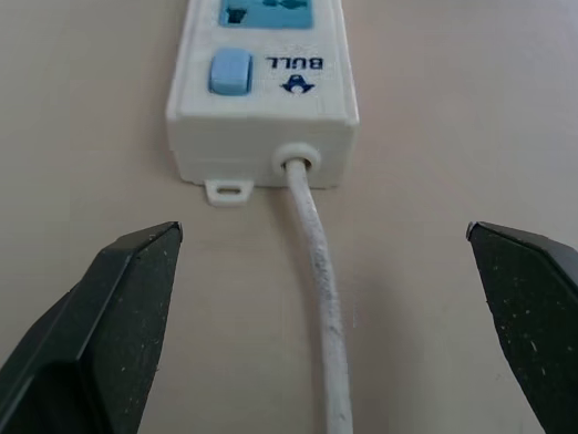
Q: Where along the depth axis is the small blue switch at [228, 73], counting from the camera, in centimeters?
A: 12.5 cm
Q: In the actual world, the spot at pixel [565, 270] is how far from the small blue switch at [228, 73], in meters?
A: 0.097 m
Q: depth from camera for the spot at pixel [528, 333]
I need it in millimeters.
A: 79 mm
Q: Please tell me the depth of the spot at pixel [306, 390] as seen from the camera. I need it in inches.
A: 4.5 in
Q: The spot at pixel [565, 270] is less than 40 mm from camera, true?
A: no
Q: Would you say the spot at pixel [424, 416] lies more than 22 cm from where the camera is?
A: no
